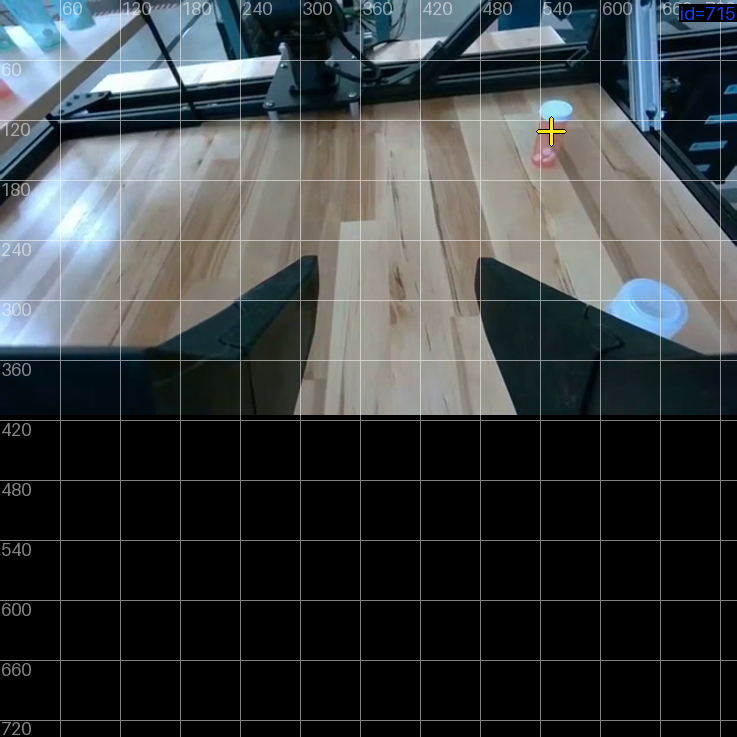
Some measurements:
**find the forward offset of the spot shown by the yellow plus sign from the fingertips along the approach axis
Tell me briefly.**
10.4 inches or so.

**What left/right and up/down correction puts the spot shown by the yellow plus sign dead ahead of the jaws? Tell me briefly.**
Adjust 6.4 inches to the right and 0.2 inches up.

